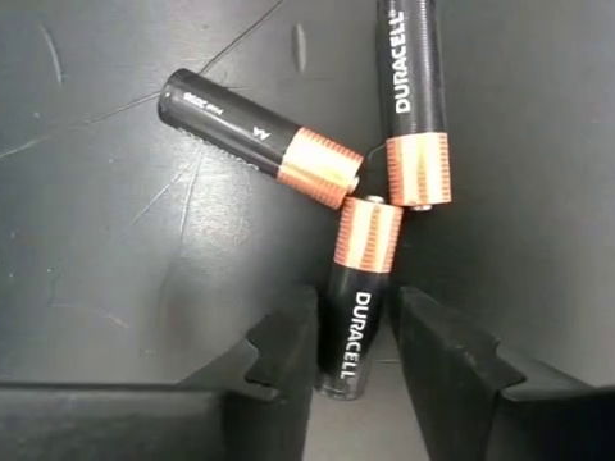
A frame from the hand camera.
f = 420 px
**Question:** Range to the spot at [10, 45]? A rough figure will do. Tell me briefly.
**Answer:** Looks like 92 mm.

**Question:** Any idea how far the spot at [205, 327] is from the spot at [18, 339]? A rough figure will do. Tell me briefly.
**Answer:** Approximately 48 mm.

**Question:** Checking: how far is the spot at [310, 211] from my camera right now? A rough figure will do. Tell me briefly.
**Answer:** Around 97 mm.

**Question:** How far apart, point to point, are the spot at [417, 263] and the spot at [310, 211]? A rough figure will do. Tell me briefly.
**Answer:** About 28 mm.

**Question:** distance between the spot at [10, 45] and the spot at [196, 283]? A rough figure will do. Tell me briefly.
**Answer:** approx 66 mm

